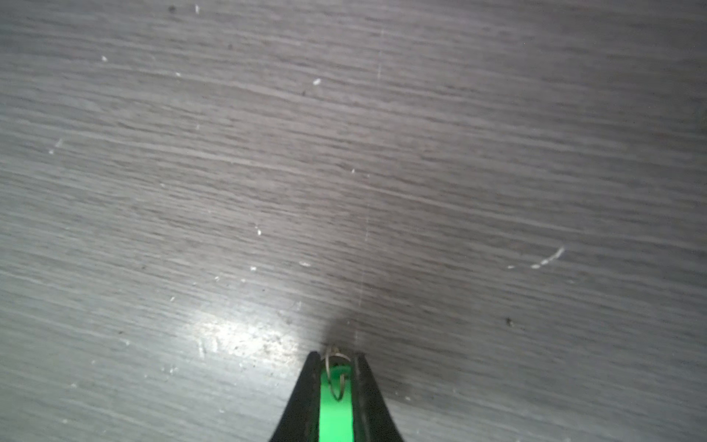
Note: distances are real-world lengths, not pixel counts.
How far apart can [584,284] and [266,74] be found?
0.444ft

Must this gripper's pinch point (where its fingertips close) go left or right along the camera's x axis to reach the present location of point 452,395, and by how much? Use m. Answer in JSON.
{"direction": "right", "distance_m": 0.046}

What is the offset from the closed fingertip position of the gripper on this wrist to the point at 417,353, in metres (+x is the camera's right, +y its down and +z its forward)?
(0.032, -0.003, 0.002)

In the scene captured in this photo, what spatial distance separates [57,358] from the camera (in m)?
0.119

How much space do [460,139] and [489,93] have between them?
0.017 metres

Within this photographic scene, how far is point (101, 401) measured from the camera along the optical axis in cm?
11.8

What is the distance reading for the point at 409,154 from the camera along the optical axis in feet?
0.295

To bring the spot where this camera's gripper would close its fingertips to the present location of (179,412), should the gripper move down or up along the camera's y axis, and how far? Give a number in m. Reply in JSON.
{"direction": "down", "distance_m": 0.030}

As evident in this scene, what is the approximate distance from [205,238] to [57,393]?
0.111m

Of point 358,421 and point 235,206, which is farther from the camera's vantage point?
point 235,206

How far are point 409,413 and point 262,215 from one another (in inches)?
3.74

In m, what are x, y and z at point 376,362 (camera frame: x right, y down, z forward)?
(0.016, 0.052, 0.099)

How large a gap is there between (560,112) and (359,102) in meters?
0.067

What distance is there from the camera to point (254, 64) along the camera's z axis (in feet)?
0.308

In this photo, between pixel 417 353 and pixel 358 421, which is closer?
pixel 358 421

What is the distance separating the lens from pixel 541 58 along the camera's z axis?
82 millimetres

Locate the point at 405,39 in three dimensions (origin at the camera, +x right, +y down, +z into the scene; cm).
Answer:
(2.4, -6.1, 8.6)

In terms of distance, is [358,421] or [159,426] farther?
[159,426]

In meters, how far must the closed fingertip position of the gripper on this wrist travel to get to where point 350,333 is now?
0.012

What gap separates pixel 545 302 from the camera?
0.089 meters

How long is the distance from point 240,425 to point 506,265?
12.6cm

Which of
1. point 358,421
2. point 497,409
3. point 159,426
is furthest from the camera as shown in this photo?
point 159,426

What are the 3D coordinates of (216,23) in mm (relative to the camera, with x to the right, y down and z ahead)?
(-46, -72, 94)

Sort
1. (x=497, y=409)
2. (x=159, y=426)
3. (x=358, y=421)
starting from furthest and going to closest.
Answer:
(x=159, y=426) > (x=497, y=409) > (x=358, y=421)

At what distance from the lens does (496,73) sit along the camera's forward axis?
3.31 inches

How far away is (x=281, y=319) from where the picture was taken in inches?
4.02

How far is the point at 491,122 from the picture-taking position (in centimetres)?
8.6
